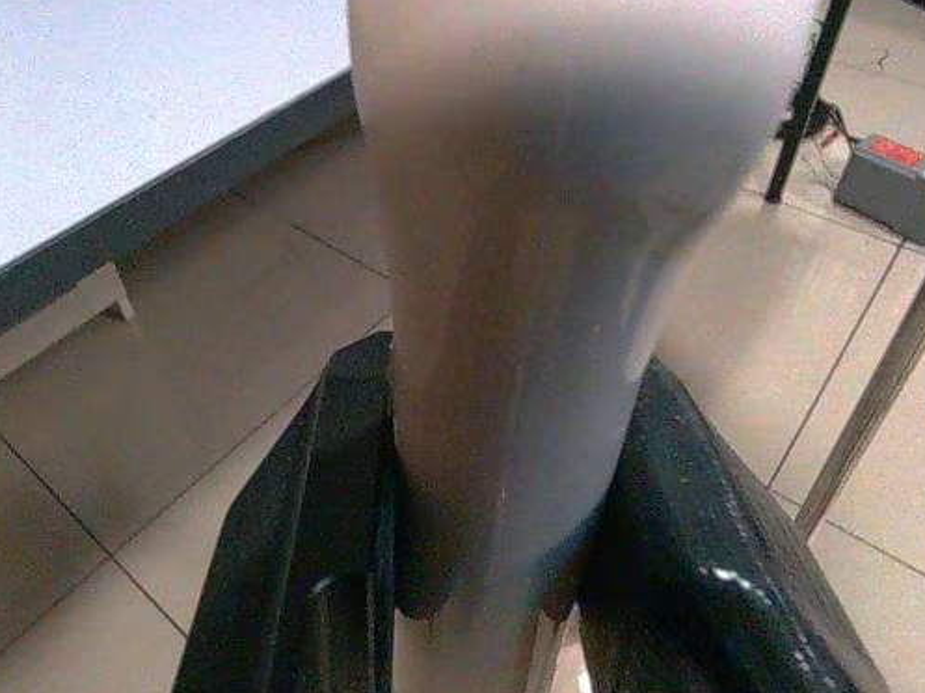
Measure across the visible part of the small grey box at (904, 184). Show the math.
Physical size ≈ 11.1 cm
Edge pixels: (884, 222), (921, 153)
Apparent size = √((921 - 884)² + (222 - 153)²) = 78 px
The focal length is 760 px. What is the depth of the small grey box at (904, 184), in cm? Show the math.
Depth = focal length · physical size / apparent size = 760 · 11.1 / 78 = 108.2 cm
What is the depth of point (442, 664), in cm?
8.3
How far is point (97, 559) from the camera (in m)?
0.833
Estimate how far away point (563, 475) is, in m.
0.061
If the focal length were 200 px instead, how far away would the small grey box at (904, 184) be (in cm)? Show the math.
Depth = focal length · physical size / apparent size = 200 · 11.1 / 78 = 28.5 cm
